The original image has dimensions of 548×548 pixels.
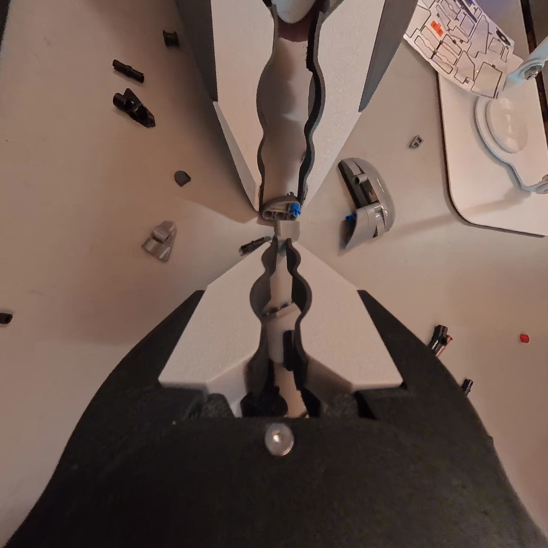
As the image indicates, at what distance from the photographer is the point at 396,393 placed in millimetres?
62

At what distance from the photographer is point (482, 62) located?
0.255 meters

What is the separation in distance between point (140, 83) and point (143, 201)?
0.252 feet

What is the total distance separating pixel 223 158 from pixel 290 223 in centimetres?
6.3

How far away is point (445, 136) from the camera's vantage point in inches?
9.08

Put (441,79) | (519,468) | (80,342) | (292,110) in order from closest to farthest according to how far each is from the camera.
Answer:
(80,342)
(292,110)
(519,468)
(441,79)

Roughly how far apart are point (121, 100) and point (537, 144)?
418mm

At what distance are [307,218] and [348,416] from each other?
14.2cm

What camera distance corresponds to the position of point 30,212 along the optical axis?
13.0 centimetres

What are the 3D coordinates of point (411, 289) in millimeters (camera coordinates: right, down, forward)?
(112, 11, 199)

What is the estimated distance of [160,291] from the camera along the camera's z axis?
14.4 centimetres

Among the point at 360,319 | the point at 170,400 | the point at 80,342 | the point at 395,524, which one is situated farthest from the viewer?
the point at 80,342

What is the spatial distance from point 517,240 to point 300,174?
0.848ft

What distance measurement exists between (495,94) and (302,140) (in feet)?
0.736

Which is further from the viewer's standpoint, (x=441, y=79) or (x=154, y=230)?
(x=441, y=79)

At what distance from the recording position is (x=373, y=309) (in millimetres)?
86

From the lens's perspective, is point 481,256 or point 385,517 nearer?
point 385,517

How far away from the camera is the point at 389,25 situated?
0.325ft

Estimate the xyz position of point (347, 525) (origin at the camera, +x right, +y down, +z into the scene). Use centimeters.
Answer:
(1.2, 3.9, 4.0)

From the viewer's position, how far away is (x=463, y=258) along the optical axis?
22.1 cm

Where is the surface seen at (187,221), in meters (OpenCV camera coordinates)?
(-0.053, -0.033, 0.153)

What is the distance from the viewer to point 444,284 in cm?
21.1

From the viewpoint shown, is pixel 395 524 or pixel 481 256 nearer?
pixel 395 524
